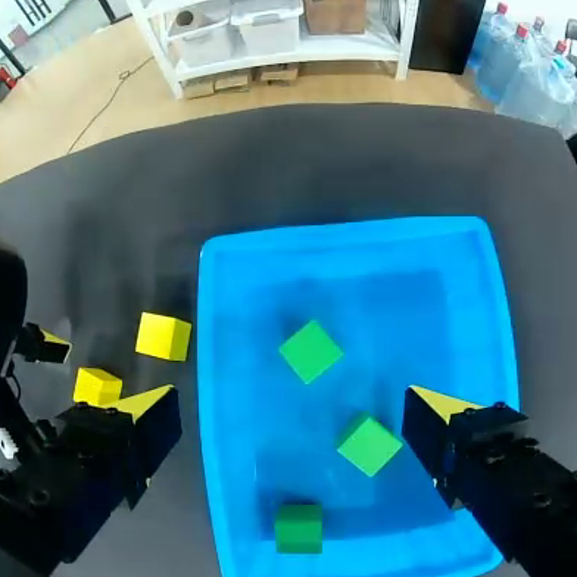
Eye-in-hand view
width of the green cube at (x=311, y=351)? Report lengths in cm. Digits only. 3
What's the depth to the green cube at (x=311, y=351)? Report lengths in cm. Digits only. 18
